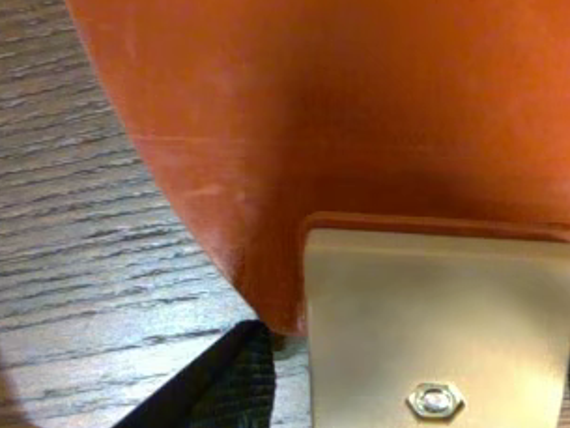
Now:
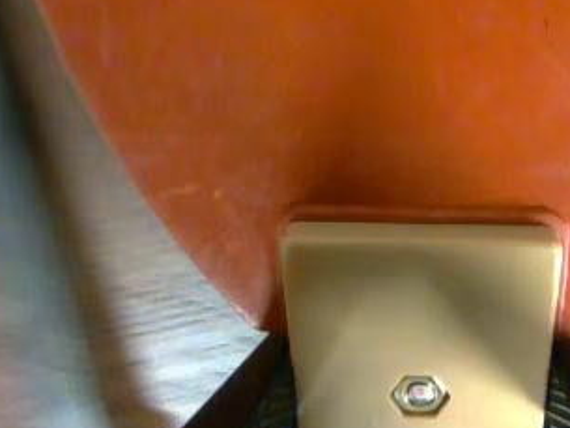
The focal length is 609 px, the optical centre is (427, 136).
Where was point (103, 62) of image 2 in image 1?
moved
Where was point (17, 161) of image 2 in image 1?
out of view
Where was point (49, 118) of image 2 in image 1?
out of view
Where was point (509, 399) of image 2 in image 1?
moved
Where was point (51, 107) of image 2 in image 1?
out of view
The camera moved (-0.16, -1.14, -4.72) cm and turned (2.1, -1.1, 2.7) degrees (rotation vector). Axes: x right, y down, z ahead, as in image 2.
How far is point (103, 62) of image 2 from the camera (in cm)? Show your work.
In image 1: it moved, so can't triangulate
Depth by eye ≈ 8.1 cm
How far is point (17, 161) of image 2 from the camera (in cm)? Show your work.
In image 1: out of view, so can't triangulate
Depth by eye ≈ 13.5 cm
